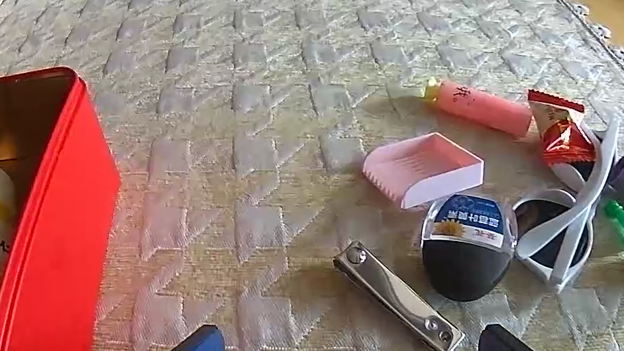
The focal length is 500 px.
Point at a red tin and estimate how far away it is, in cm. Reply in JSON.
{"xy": [56, 224], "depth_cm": 15.4}
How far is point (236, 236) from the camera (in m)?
0.211
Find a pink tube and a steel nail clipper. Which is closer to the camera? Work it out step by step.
Pink tube: at (481, 105), depth ≈ 25.5 cm
Steel nail clipper: at (397, 297), depth ≈ 18.9 cm
Compare the depths: 18.9 < 25.5
Closer to the camera: steel nail clipper
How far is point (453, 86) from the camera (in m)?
0.259
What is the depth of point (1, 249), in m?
0.151
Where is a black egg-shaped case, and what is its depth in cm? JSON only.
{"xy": [465, 250], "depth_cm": 19.4}
